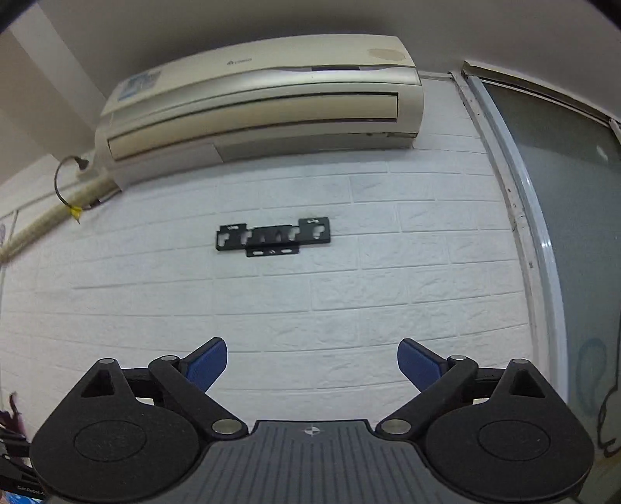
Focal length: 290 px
Checking: how far is the spot at (477, 202) from my camera right now?
(A) 0.861 meters (B) 0.410 meters
B

What's the z-distance of the spot at (358, 378) from the camera?
(A) 0.345 meters (B) 0.522 meters
A

Estimate how far the spot at (454, 290) lies from the spot at (477, 202) in the physical scene.
(A) 0.162 meters (B) 0.300 meters
A

closer one? the spot at (288, 149) / the spot at (168, 379)
(A) the spot at (168, 379) (B) the spot at (288, 149)
A

Is the spot at (378, 269) more than 0.2 meters from where the picture was taken?
(A) Yes (B) No
A

How far does the spot at (332, 75) lie from the point of view of this shot?
(A) 0.083 meters (B) 0.340 meters (C) 0.168 meters (D) 0.689 meters
B

